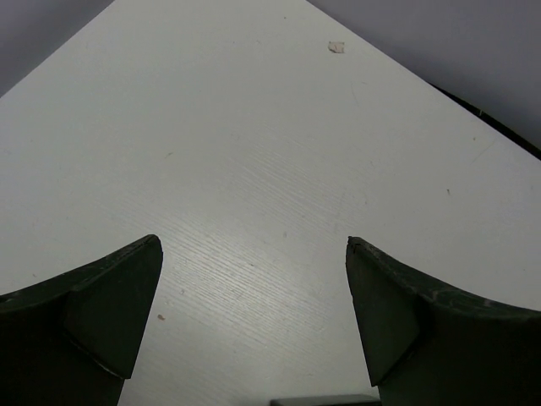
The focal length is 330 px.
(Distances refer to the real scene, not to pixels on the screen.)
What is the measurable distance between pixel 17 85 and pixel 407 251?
1.556 ft

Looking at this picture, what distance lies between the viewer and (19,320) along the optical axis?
6.5 centimetres

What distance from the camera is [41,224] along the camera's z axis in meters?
0.303

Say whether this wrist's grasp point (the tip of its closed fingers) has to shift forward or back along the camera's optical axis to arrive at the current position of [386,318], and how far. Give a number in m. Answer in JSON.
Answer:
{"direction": "back", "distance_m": 0.051}

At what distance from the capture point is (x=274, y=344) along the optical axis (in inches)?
12.92

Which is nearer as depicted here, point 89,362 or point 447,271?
point 89,362

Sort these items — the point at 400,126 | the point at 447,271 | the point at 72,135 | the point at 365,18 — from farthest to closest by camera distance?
1. the point at 365,18
2. the point at 400,126
3. the point at 447,271
4. the point at 72,135

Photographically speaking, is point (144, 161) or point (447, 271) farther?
point (447, 271)

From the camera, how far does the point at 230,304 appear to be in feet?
1.079

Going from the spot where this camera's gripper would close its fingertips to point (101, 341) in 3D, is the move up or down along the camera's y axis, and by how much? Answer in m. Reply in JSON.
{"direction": "down", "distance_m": 0.023}

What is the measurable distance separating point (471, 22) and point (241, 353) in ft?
1.749

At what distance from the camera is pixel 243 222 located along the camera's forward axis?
36.1 cm

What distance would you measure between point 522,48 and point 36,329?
62.9 cm

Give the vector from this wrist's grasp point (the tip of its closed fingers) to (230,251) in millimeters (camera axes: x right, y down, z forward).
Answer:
(-30, 31, 197)

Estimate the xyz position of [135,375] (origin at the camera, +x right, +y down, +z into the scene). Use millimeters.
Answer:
(-112, 147, 286)

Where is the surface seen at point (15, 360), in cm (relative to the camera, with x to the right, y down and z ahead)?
(-4.9, 3.0, 6.4)

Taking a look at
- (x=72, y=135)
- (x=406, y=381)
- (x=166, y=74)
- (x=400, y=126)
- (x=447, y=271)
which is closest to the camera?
(x=406, y=381)

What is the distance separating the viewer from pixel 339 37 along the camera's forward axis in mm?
502

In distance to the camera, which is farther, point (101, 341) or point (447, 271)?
point (447, 271)

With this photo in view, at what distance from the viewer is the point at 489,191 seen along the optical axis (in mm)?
488

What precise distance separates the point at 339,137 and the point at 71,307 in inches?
15.85

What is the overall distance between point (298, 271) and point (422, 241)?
0.583ft

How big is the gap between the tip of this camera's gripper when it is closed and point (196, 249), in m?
0.200

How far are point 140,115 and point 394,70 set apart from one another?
388mm

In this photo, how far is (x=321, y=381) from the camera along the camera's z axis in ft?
1.083

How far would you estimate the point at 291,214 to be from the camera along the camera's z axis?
38.1cm

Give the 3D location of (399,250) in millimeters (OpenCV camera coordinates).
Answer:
(166, 55, 407)
